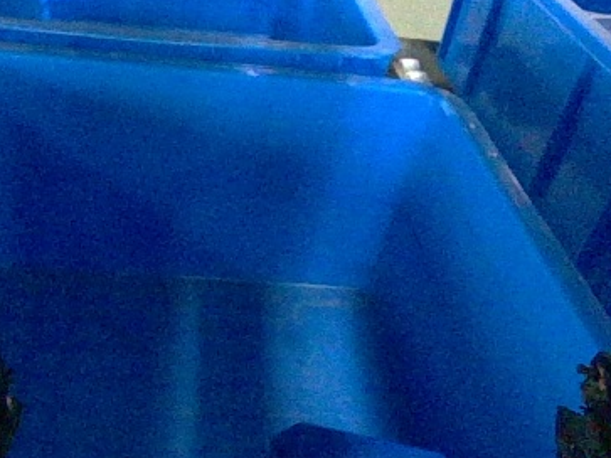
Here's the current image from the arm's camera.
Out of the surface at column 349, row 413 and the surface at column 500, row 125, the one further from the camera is the surface at column 500, row 125.
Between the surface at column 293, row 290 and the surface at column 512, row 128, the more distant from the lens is the surface at column 512, row 128.
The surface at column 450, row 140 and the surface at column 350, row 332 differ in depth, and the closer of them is the surface at column 450, row 140.
